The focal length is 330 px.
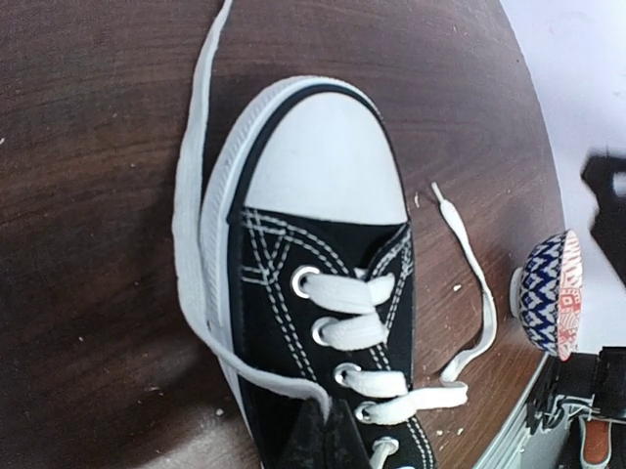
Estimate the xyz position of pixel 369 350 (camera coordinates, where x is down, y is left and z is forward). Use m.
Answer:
(0.032, -0.014, 0.095)

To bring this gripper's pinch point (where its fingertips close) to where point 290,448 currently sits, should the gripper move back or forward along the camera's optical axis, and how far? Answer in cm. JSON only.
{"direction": "back", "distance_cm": 2.8}

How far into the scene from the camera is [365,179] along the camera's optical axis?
0.10 meters

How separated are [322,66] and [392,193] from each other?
0.08 m

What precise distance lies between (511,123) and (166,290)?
1.157 ft

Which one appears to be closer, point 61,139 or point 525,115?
point 61,139

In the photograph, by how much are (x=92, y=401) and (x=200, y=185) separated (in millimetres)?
84

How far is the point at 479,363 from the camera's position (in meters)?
0.23

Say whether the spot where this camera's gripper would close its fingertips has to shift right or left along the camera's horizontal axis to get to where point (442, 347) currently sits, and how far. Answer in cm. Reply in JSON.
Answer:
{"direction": "right", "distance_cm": 7.7}

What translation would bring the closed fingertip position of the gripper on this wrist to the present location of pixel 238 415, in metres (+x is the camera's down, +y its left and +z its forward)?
(0.014, 0.034, 0.022)

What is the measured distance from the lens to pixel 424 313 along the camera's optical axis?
185 millimetres

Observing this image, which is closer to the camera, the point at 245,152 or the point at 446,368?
the point at 245,152

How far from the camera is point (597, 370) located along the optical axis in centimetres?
30.0

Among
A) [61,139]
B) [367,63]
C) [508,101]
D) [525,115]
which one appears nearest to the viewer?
[61,139]

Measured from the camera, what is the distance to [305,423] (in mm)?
76

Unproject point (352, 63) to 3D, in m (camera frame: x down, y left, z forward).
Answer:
(-0.099, -0.017, 0.160)

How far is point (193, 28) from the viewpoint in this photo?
10.9 centimetres

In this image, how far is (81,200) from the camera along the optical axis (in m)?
0.09

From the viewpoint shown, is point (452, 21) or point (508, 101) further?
point (508, 101)

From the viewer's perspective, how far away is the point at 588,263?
44.8 cm

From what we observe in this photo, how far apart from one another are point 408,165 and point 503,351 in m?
0.20

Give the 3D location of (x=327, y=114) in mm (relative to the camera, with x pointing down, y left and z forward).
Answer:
(-40, -2, 96)

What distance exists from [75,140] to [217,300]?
7.3 centimetres

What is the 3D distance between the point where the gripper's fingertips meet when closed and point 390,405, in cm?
2.1

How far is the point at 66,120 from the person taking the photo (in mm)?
82

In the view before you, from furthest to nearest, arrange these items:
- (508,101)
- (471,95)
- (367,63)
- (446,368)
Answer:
1. (508,101)
2. (471,95)
3. (446,368)
4. (367,63)

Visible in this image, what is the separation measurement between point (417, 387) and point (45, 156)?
213mm
